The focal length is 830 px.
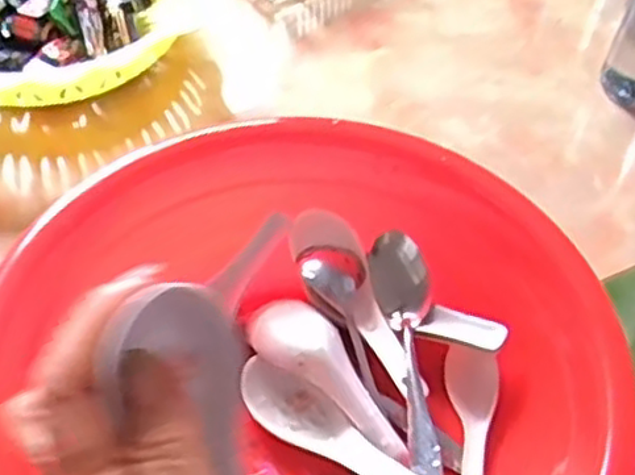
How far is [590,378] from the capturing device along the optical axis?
1.292ft

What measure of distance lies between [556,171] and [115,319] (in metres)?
0.408

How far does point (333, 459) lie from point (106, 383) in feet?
0.689

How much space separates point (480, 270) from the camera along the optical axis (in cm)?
45.3

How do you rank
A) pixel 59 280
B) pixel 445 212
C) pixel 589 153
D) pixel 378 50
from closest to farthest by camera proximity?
pixel 59 280 < pixel 445 212 < pixel 589 153 < pixel 378 50

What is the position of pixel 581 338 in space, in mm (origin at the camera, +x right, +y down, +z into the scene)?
(133, 51, 405)

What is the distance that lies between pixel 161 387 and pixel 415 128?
40.5cm

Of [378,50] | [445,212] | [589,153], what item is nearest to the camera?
[445,212]

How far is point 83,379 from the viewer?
235 millimetres

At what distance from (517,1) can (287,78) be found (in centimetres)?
20.5

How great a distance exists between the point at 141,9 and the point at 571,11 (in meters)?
0.352

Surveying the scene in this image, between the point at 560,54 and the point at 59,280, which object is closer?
the point at 59,280

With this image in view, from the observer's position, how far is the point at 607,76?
62.9 cm

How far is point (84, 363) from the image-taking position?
0.236m

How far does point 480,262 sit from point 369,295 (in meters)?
0.067

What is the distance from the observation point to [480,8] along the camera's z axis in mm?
687

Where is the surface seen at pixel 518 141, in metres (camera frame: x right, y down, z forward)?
(0.145, -0.069, 0.590)

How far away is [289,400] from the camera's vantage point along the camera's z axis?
460mm

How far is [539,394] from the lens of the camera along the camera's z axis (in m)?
0.420

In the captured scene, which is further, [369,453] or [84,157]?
[84,157]

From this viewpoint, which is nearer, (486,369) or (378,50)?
(486,369)

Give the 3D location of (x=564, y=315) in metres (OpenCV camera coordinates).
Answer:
(0.127, 0.040, 0.415)

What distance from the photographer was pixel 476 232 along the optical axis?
45.0 centimetres
